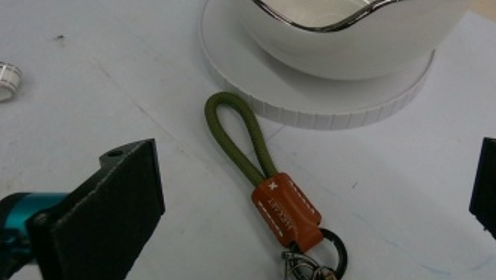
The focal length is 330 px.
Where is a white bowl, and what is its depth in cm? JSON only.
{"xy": [350, 17], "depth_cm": 13.6}
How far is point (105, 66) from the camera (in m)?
0.22
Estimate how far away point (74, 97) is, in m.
0.20
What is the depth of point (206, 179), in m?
0.18
